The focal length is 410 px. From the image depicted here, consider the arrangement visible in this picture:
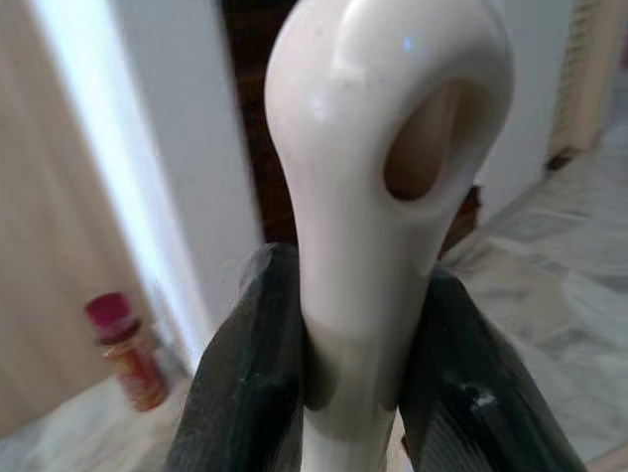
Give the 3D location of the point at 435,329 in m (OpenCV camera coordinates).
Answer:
(0.020, 0.015, 0.066)

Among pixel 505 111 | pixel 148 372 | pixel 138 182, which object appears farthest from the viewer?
pixel 148 372

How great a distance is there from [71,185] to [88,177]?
0.038 meters

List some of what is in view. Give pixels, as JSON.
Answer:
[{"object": "broom handle", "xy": [379, 176]}]

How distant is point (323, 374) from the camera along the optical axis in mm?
70

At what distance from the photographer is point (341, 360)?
0.067 metres

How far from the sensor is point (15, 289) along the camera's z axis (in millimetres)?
883

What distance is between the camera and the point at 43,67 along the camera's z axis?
0.820m

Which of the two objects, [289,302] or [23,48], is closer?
[289,302]

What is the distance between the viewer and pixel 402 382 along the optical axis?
0.076 m

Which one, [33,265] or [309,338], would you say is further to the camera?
[33,265]

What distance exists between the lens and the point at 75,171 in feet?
2.943

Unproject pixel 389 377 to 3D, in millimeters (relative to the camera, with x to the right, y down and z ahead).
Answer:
(13, 25, 71)

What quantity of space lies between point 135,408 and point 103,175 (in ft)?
1.862

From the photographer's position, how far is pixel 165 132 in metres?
0.592

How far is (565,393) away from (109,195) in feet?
3.624

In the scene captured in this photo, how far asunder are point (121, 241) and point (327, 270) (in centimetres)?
106.6

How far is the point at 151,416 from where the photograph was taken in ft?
3.185
